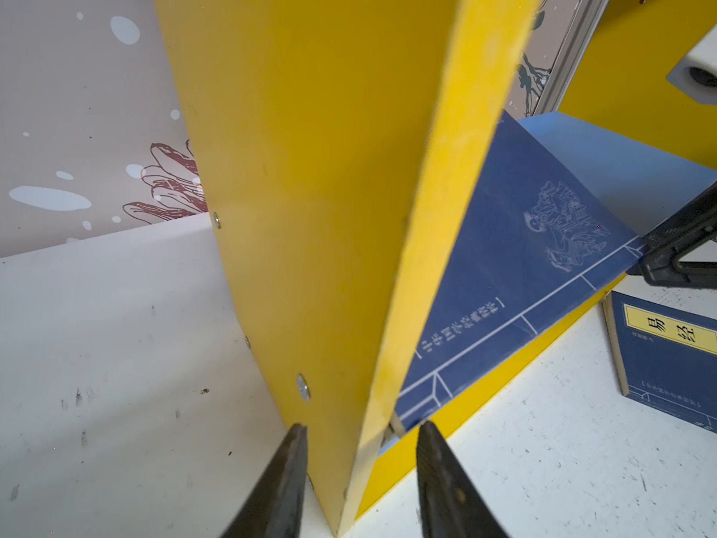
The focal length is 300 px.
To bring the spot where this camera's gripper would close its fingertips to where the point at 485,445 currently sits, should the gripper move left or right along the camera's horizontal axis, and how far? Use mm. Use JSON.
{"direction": "right", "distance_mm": 106}

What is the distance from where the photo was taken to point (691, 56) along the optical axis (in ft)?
0.53

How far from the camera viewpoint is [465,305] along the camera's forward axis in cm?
12.0

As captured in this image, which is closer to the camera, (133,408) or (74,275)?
(133,408)

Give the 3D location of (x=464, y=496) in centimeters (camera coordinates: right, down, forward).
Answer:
(2.3, 4.6, 6.6)

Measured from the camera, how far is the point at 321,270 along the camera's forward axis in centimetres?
7.4

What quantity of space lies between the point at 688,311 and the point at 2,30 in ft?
2.49

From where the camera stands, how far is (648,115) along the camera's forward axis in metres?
0.37

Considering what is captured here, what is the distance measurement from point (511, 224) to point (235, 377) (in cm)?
25.2

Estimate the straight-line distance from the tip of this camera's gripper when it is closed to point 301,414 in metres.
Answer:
0.08

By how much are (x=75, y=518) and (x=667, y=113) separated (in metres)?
0.66

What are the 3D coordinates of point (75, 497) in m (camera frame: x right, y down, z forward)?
(-0.192, 0.144, 0.210)

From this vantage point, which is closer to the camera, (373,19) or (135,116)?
(373,19)

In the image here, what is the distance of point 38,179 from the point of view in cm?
34.0

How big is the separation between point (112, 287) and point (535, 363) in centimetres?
45.9

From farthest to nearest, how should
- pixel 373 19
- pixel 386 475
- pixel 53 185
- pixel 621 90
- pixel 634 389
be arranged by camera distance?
pixel 621 90 > pixel 53 185 > pixel 634 389 > pixel 386 475 > pixel 373 19

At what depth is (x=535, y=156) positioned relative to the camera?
0.19 meters

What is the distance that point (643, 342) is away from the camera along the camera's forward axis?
32.8 centimetres

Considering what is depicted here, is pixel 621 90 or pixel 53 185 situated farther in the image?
pixel 621 90

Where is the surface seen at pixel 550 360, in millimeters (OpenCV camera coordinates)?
(201, 90, 318)

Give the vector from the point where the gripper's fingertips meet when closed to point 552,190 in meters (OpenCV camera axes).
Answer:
(0.112, -0.091, 0.078)

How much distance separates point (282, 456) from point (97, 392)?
0.27m

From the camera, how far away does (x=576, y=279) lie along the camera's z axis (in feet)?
0.46

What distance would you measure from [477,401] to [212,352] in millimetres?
248

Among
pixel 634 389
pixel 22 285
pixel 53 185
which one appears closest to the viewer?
pixel 634 389

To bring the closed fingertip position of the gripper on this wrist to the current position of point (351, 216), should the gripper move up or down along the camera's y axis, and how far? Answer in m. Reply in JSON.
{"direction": "up", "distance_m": 0.057}

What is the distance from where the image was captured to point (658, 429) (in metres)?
0.28
